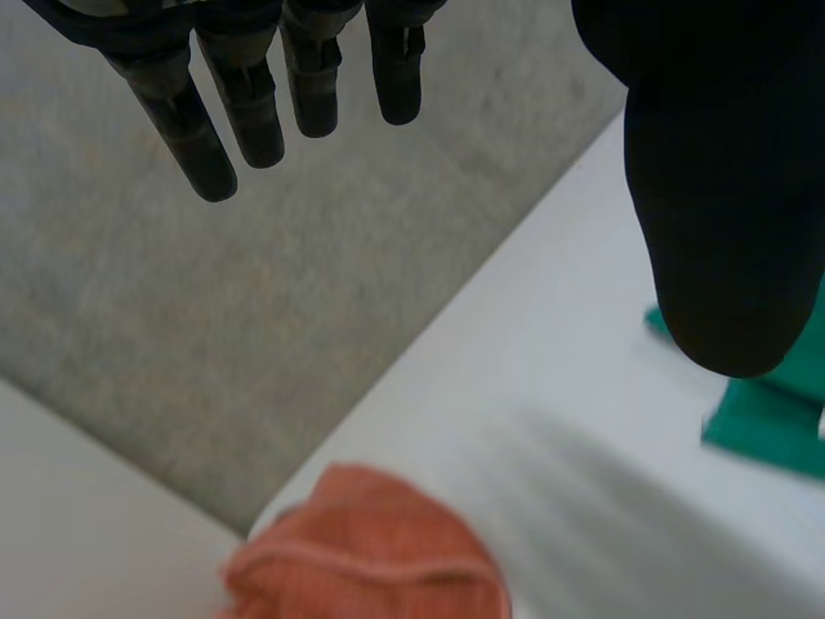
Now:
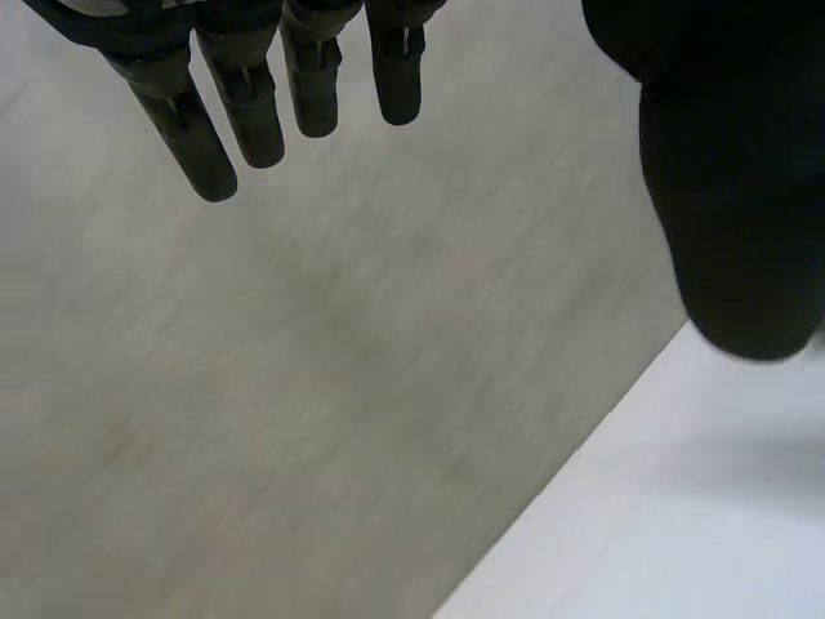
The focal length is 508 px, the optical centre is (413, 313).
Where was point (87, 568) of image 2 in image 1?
[150, 263]
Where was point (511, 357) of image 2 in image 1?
[524, 41]
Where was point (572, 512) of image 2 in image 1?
[585, 185]
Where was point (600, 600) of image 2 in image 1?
[598, 234]
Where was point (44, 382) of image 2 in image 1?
[58, 101]
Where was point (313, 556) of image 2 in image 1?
[343, 247]
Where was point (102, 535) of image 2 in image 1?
[154, 237]
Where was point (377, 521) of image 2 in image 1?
[397, 215]
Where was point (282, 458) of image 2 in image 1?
[299, 160]
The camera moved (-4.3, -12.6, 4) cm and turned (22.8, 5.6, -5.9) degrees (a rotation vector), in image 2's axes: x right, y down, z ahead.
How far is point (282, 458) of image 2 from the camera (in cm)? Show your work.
Same point in image 1: (299, 160)
Lens distortion: small
Without the rotation = (299, 160) rotated by (-22.8, -5.6, 5.9) degrees = (257, 352)
Parallax in y = 352 - 458 = -106 px
Pixels from centre = 352 - 313 = 39 px
Depth = (focal length * move down - pixels from centre * move ahead) / parallax = (508 * (-12.6) - 39 * 4) / (-106) = (-6400.8 - 156) / (-106) = -6556.8 / (-106) = 61.9 cm
